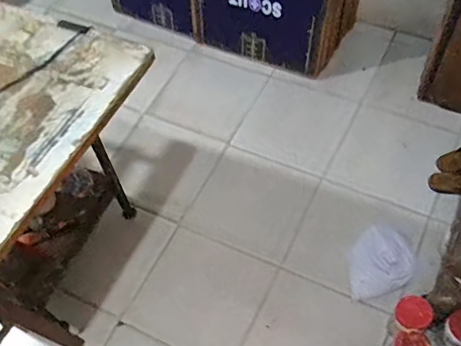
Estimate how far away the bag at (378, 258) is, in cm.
156.3
